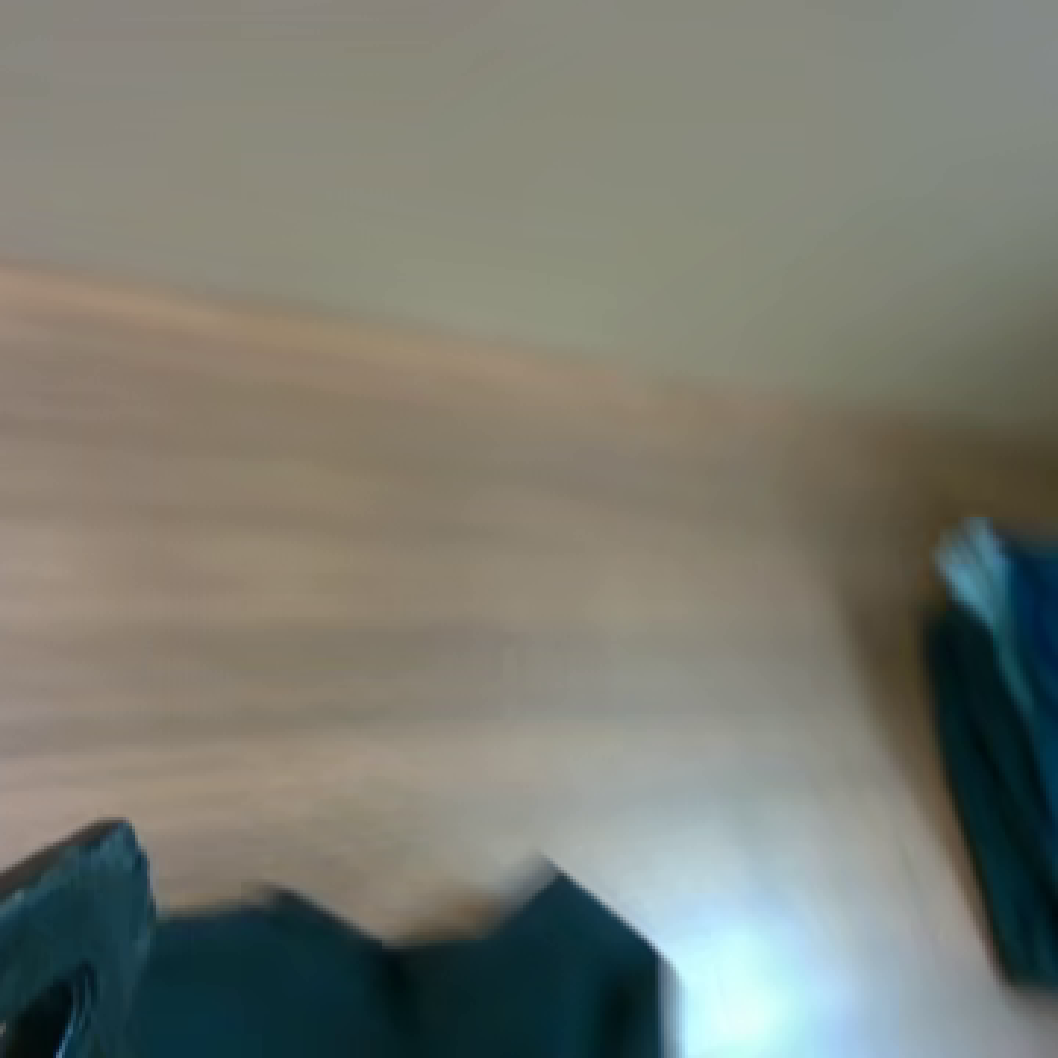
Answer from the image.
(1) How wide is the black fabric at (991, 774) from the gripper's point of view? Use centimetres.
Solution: Around 4.8 cm across.
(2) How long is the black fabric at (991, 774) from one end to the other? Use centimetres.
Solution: Somewhere around 22.6 cm.
